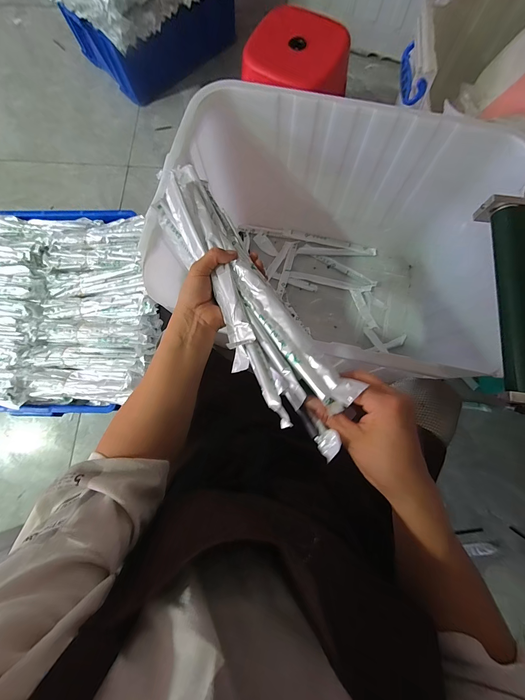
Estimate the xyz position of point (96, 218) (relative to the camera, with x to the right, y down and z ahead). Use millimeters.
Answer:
(-448, -353, 765)

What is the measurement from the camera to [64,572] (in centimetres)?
18.1

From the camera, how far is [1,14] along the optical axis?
1.15 metres

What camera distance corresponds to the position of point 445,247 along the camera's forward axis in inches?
29.67

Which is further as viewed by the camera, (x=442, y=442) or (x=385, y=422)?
(x=442, y=442)

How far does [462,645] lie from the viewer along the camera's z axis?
22.0cm

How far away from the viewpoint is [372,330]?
893 millimetres

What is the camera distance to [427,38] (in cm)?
59.2

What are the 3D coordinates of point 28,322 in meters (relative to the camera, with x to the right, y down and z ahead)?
(-0.542, -0.063, 0.657)

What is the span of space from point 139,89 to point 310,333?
1116mm

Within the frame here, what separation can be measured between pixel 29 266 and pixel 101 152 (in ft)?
2.10

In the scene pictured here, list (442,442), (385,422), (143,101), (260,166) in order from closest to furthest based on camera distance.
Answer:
(385,422) < (442,442) < (260,166) < (143,101)

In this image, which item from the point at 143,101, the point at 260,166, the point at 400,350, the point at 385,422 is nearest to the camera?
the point at 385,422

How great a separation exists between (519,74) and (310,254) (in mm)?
587

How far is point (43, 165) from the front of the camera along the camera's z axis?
3.414 feet

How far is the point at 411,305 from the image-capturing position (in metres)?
0.90

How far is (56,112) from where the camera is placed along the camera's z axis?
109.6 centimetres

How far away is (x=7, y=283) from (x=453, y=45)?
133.5 centimetres

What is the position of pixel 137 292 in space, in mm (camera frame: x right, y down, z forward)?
(-288, -132, 652)

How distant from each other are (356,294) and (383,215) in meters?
0.23

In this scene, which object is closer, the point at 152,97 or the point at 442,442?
the point at 442,442

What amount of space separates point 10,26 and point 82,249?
4.119 feet

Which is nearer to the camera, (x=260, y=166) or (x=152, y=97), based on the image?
(x=260, y=166)
